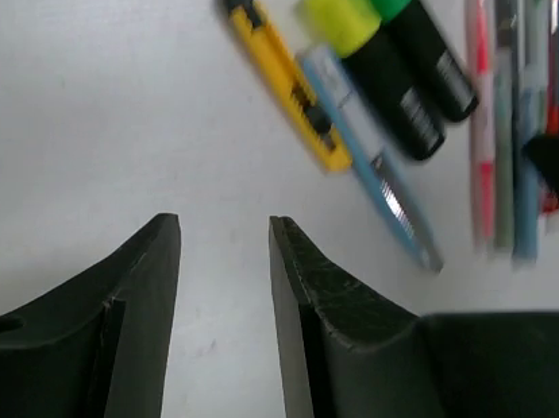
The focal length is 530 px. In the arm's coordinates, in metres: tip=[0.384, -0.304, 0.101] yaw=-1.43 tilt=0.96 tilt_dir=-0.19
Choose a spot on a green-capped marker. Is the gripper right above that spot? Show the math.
Green-capped marker: pixel (408, 24)
Going straight down, the gripper lands at: (149, 206)
Offset right in the image: about 0.121 m
Offset up in the image: about 0.084 m
Image right, in the arm's axes = (cos(yaw), sin(yaw)) = (cos(-1.43), sin(-1.43)) = (0.140, -0.990)
Image up, in the arm's axes = (-sin(yaw), cos(yaw)) = (0.990, 0.140)
Move = offset right * image right + offset up * image up = 0.121 * (0.140, -0.990) + 0.084 * (0.990, 0.140) = (0.100, -0.108) m
Target = tip + move = (0.384, -0.304) + (0.100, -0.108) = (0.484, -0.412) m
Distance to move = sqrt(0.100^2 + (-0.108)^2) = 0.147 m
Lined up (within 0.02 m)? 0.147 >= 0.02, so no
